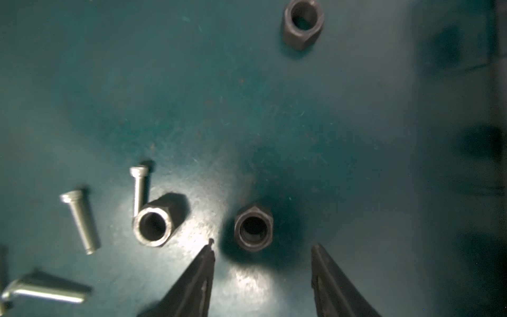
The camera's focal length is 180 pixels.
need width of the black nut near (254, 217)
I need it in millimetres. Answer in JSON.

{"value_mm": 21}

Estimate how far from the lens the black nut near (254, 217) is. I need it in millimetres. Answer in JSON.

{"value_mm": 103}

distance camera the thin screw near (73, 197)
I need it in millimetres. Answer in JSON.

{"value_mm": 101}

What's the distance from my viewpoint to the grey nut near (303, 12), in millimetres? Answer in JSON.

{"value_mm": 103}

